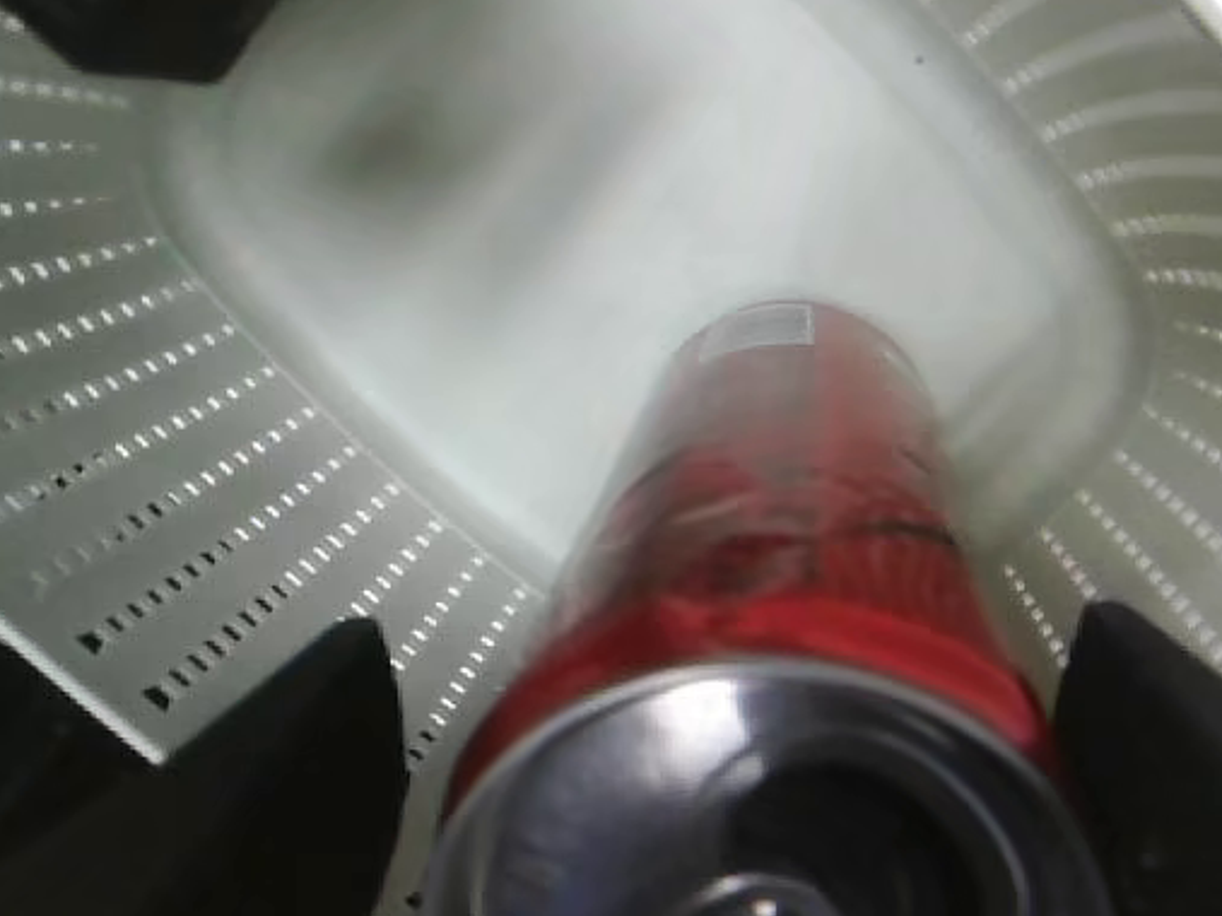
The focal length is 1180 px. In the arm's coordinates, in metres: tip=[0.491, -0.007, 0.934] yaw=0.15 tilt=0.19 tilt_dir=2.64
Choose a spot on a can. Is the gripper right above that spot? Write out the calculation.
Can: at (680, 854)
Where the gripper would land: (731, 710)
Error right in the image ≈ 0.001 m
Error up in the image ≈ 0.007 m, after correcting for the viewing angle (in raw pixels, the point is below the landing spot)
Image right, in the arm's axes = (cos(yaw), sin(yaw)) = (cos(0.15), sin(0.15)) = (0.989, 0.149)
Image up, in the arm's axes = (-sin(yaw), cos(yaw)) = (-0.149, 0.989)
Move = error right * image right + error up * image up = 0.001 * (0.989, 0.149) + 0.007 * (-0.149, 0.989) = (0.000, 0.007) m
New position = tip + move = (0.491, -0.007) + (0.000, 0.007) = (0.491, 0.000) m
Length of the move = sqrt(0.000^2 + 0.007^2) = 0.007 m
Lined up (within 0.02 m)? 0.007 < 0.02, so yes
